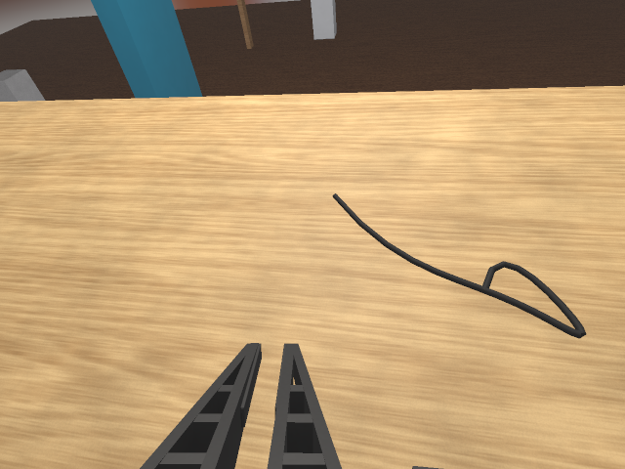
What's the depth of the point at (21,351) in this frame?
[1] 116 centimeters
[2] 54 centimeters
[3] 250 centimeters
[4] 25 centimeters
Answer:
4
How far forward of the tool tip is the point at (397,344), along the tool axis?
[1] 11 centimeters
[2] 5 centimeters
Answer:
1
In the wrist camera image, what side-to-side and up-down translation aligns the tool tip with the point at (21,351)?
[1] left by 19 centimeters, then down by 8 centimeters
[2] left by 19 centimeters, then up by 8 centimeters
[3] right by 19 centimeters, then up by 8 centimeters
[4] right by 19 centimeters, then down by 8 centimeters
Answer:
1
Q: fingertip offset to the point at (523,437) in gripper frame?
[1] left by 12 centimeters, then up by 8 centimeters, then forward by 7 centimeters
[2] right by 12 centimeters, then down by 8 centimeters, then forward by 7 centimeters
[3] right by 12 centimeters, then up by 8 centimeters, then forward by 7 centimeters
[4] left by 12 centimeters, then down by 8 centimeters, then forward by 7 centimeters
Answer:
2
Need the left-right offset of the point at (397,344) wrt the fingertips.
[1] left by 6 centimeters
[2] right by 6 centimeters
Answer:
2
